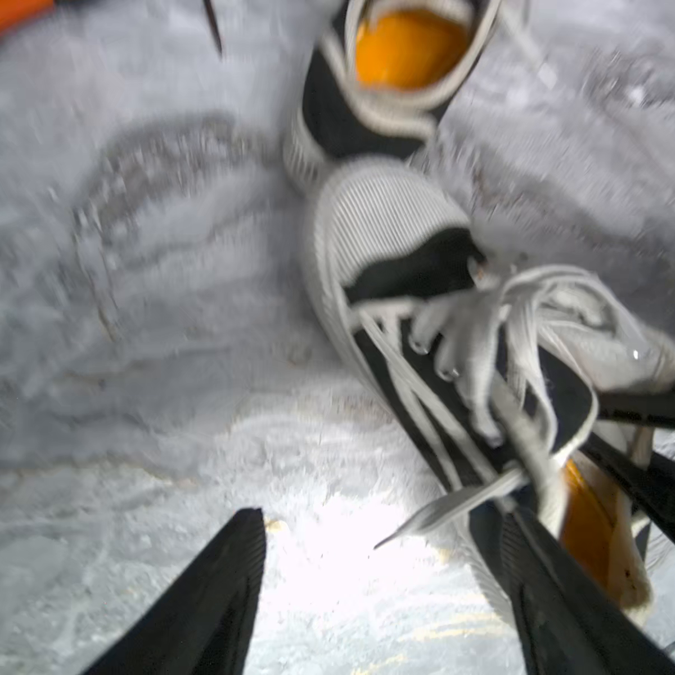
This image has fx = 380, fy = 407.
What's the approach distance from the fingertips to the shoe seen at [486, 350]? Measure in meters. No need to be exact. Just the number.
Answer:
0.06
Along the gripper's pointing direction, how far is the fingertip plane from the orange insole seen at [415, 45]? Measure in meters. No need to be exact. Just the number.
Answer:
0.20
As viewed from the wrist camera, by how much is the orange insole seen at [415, 45] above or below the gripper's line? Measure in meters. No need to be exact. Just the number. Positive means up.
Answer:
+0.12
to point at the shoe seen at [486, 350] how must the gripper move in left right and up down
Measure in meters. No need to be exact. Just the number. Count left and up as positive.
Answer:
[-0.04, +0.01]
I need to center on the orange insole seen at [415, 45]. Shift left or right?
Answer:
right
